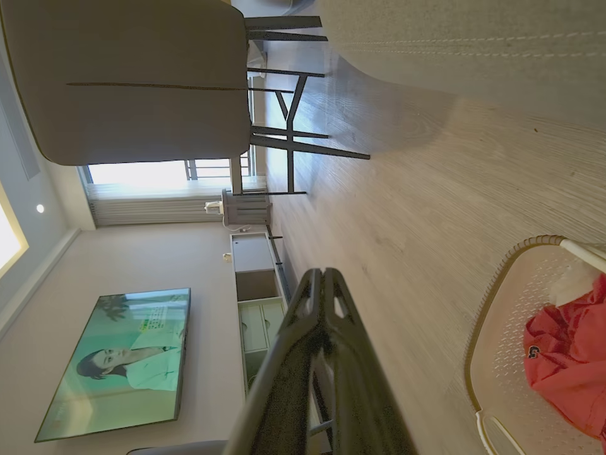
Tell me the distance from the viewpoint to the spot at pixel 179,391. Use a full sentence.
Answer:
The camera sees the spot at pixel 179,391 at a depth of 200.0 cm.
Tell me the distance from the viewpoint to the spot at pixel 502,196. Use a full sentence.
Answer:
The camera sees the spot at pixel 502,196 at a depth of 55.2 cm.
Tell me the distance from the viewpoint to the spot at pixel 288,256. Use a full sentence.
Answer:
The camera sees the spot at pixel 288,256 at a depth of 292.9 cm.
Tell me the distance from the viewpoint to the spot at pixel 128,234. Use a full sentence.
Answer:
The camera sees the spot at pixel 128,234 at a depth of 381.7 cm.
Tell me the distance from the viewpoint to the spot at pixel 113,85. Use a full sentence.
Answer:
The camera sees the spot at pixel 113,85 at a depth of 78.3 cm.
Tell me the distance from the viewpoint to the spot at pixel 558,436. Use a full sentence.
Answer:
The camera sees the spot at pixel 558,436 at a depth of 38.4 cm.
